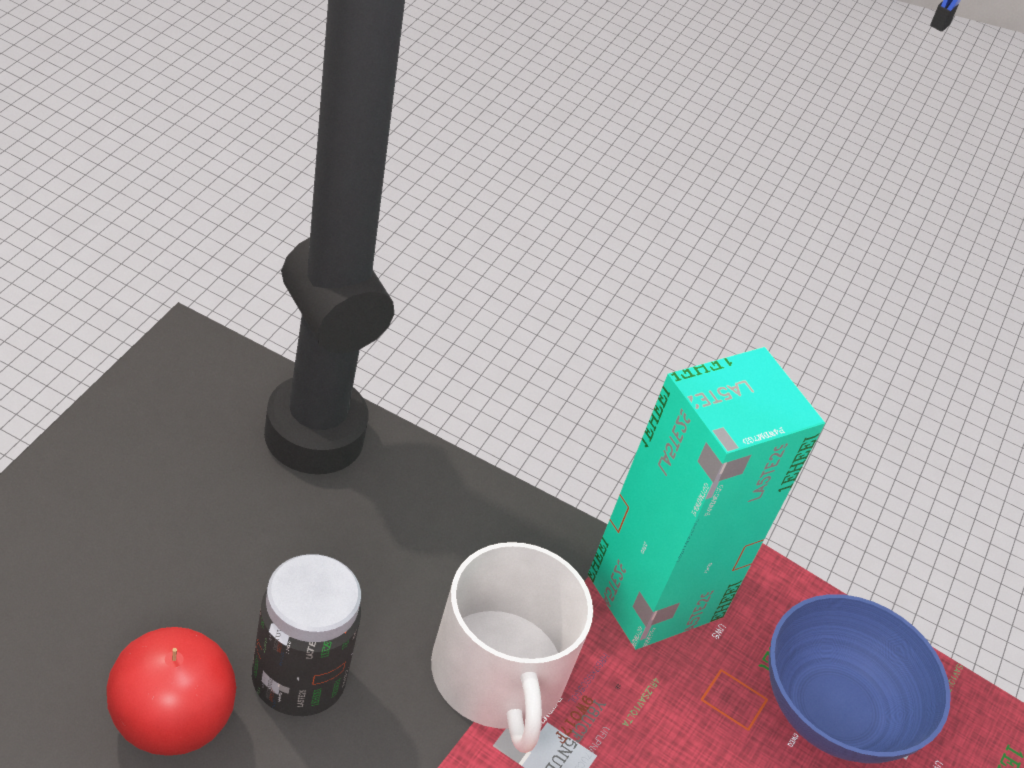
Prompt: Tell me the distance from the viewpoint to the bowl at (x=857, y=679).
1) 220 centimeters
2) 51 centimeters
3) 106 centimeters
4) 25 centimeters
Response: 3)

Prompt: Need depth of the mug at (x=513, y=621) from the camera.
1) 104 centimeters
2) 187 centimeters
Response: 1)

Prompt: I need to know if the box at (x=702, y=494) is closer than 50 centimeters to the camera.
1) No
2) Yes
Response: 1)

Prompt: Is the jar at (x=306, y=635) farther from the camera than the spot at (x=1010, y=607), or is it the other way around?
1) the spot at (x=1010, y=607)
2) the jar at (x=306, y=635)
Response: 1)

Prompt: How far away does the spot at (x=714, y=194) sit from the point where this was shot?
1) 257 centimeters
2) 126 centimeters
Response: 1)

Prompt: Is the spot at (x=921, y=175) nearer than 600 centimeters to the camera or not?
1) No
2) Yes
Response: 2)

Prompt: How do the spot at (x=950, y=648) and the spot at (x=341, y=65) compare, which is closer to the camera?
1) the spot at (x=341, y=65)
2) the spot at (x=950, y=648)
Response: 1)

